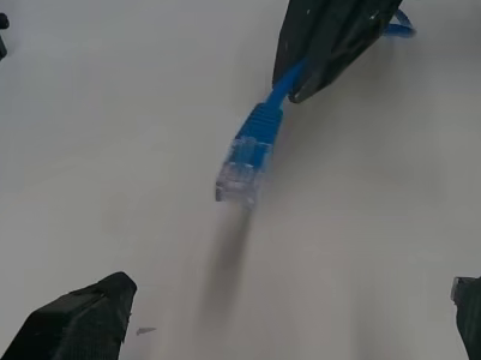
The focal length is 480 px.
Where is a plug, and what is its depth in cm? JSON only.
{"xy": [239, 173], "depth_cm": 14.2}
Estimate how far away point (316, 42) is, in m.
0.154
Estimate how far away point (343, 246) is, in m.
0.190
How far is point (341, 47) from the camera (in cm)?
15.2
